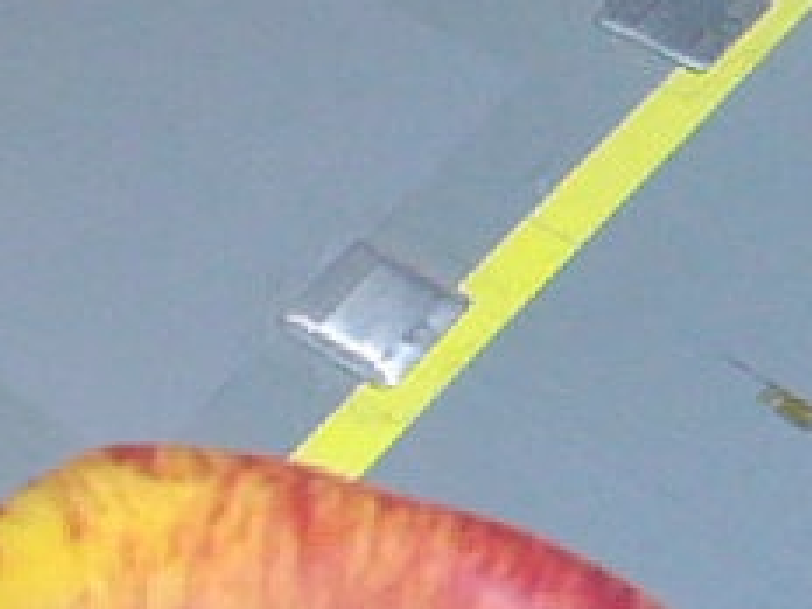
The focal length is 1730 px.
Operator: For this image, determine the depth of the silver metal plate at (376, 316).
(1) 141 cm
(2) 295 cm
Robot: (1)
